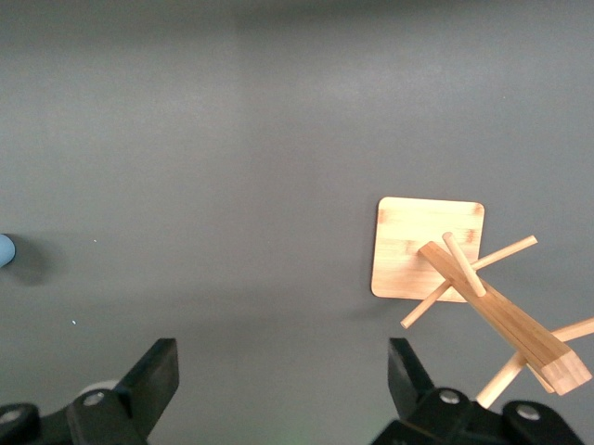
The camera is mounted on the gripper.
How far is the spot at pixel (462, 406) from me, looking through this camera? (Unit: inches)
Somewhere near 3.9 in.

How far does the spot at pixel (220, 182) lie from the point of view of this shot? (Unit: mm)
I'd say 574 mm.

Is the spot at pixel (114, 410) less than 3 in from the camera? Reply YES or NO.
NO

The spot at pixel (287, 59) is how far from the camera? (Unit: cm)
Around 53.8 cm.

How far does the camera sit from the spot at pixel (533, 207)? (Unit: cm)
The depth is 55.0 cm.

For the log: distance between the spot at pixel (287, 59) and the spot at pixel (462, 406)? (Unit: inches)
About 21.0 in, straight-line.

